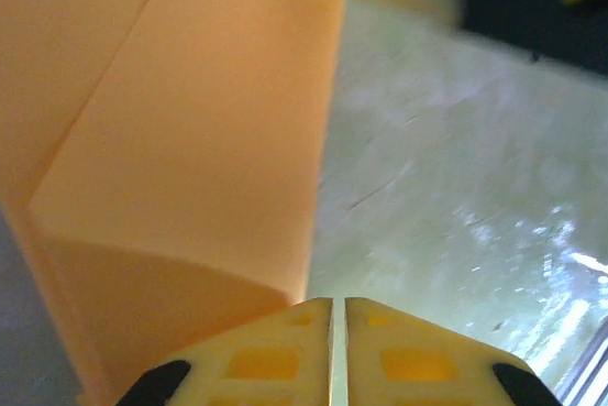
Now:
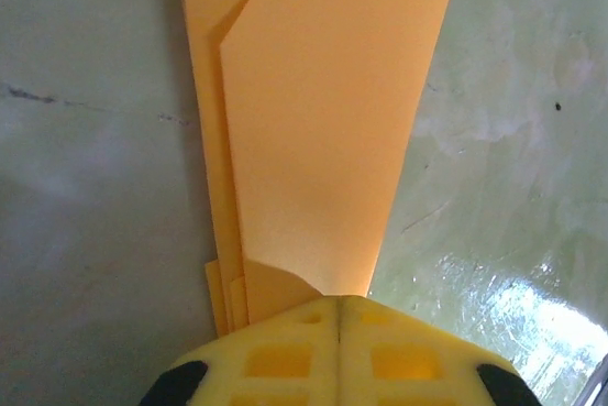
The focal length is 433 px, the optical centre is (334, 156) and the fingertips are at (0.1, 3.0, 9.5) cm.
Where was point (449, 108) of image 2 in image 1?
[391, 74]
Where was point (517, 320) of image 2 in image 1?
[500, 286]
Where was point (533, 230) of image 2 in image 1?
[512, 192]
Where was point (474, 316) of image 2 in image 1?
[448, 286]
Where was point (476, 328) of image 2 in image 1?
[451, 298]
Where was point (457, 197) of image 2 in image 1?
[413, 168]
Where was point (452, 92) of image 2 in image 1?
[393, 57]
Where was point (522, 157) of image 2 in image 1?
[491, 119]
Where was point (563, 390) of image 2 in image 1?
[565, 346]
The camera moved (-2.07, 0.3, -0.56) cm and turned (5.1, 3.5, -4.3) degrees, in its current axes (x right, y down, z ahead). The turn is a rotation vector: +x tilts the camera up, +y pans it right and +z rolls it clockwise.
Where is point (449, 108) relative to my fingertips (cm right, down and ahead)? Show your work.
Match in image 1: (391, 74)
Lens distortion: small
Without the rotation = (391, 74) rotated by (-5.1, -3.5, 4.3) degrees = (368, 117)
Parallax in x = 368 - 449 = -81 px
Pixels from centre = 368 - 334 = 34 px
Depth = (focal length * move right - pixels from centre * move ahead) / parallax = (433 * (-2.07) - 34 * (-0.56)) / (-81) = (-896.31 - (-19.04)) / (-81) = -877.27 / (-81) = 10.8 cm
Right of the camera = (x - centre x) * depth / focal length = (449 - 334) * 10.8 / 433 = 2.9 cm
Down from the camera = (y - centre y) * depth / focal length = (108 - 156) * 10.8 / 433 = -1.2 cm
From the fingertips = (right, down, depth) - fingertips = (2.9, -1.2, 10.8) - (0.1, 3.0, 9.5) = (2.8, -4.2, 1.3) cm
Between the fingers? no
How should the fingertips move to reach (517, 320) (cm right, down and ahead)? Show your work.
Match in image 1: (500, 286)
Lens distortion: small
Without the rotation = (500, 286) rotated by (-5.1, -3.5, 4.3) degrees = (463, 337)
Parallax in x = 463 - 517 = -54 px
Pixels from centre = 463 - 334 = 129 px
Depth = (focal length * move right - pixels from centre * move ahead) / parallax = (433 * (-2.07) - 129 * (-0.56)) / (-54) = (-896.31 - (-72.24)) / (-54) = -824.07 / (-54) = 15.3 cm
Right of the camera = (x - centre x) * depth / focal length = (517 - 334) * 15.3 / 433 = 6.5 cm
Down from the camera = (y - centre y) * depth / focal length = (320 - 156) * 15.3 / 433 = 5.8 cm
From the fingertips = (right, down, depth) - fingertips = (6.5, 5.8, 15.3) - (0.1, 3.0, 9.5) = (6.4, 2.8, 5.8) cm
Between the fingers? no
